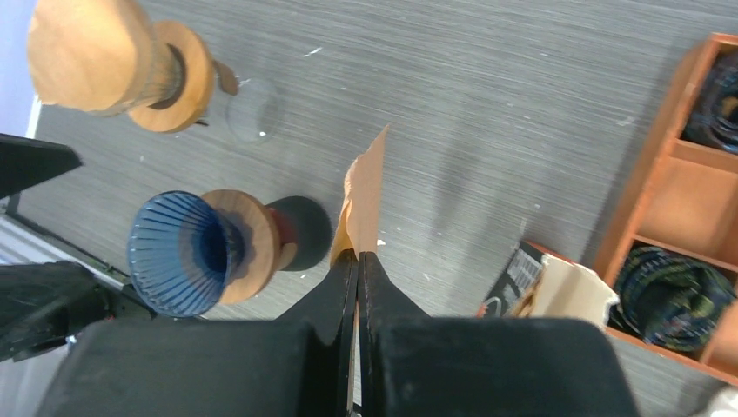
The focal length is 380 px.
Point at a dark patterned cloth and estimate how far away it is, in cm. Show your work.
Location: (674, 291)
Edges: (658, 344), (687, 257)
Size in pixels = √((687 − 658)² + (344 − 257)²) = 92 px
True size ≈ 7.6 cm
Distance from the camera = focal length × true size ÷ size in pixels = 380 × 7.6 ÷ 92 = 31.4 cm
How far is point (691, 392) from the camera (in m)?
0.347
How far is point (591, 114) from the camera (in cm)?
36.6
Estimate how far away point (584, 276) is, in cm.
25.5
